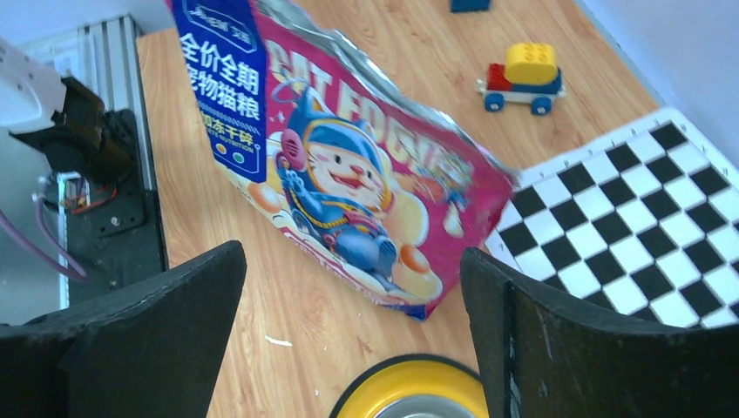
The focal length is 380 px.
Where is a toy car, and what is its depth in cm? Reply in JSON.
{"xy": [525, 80], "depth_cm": 48.8}
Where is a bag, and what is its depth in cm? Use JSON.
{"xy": [365, 174], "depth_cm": 26.5}
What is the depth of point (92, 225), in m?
0.495
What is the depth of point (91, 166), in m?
0.460
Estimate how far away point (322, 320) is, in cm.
44.1
